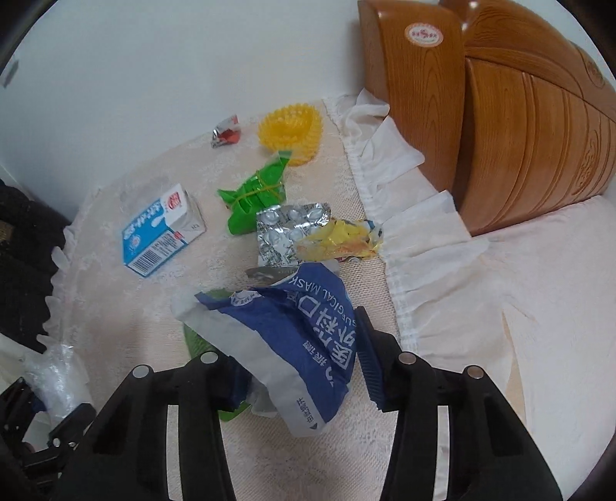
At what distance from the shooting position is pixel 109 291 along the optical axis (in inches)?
9.74

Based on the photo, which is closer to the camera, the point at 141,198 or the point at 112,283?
the point at 112,283

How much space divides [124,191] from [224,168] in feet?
0.805

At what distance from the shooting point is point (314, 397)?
7.9 cm

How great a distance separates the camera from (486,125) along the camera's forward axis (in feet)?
0.822

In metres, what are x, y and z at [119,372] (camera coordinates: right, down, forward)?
(-0.220, 0.139, 0.188)

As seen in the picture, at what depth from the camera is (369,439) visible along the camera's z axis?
0.426 feet

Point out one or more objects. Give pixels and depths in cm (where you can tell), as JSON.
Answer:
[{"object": "tied green wrapper", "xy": [253, 196], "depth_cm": 22.1}, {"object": "yellow wrapper", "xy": [342, 239], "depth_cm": 16.9}, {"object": "wooden headboard", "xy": [500, 115]}, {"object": "blue milk carton", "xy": [161, 231], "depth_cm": 21.9}, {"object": "foil blister pack", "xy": [289, 231], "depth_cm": 22.1}, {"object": "pink bed", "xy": [539, 308]}]

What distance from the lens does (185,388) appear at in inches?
2.37

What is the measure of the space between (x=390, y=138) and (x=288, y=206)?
160 mm

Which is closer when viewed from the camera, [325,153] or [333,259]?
[333,259]

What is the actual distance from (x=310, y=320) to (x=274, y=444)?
0.431ft

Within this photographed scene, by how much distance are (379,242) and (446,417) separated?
0.149 meters

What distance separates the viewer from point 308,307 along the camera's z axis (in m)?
0.098

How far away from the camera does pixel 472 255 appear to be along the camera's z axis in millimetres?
171

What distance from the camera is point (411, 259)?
189 mm

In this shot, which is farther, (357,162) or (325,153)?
(325,153)

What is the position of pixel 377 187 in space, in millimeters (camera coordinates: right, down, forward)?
(73, -69, 234)
